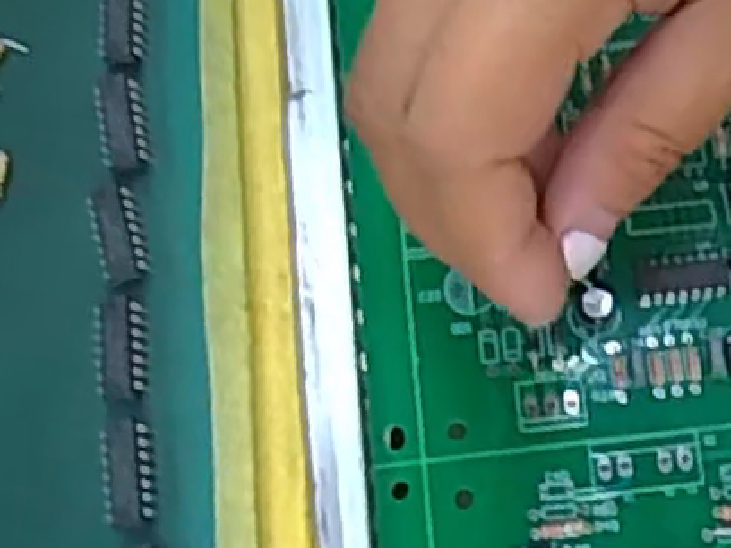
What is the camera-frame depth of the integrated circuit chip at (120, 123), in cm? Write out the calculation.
Edge pixels: (116, 73), (129, 172)
Real size across the view: about 2.0 cm
Size in the image = sqrt((129 - 116)^2 + (172 - 73)^2) = 100 px
Focal length: about 1230 px
Depth = focal length * real size / size in the image = 1230 * 2.0 / 100 = 24.6 cm
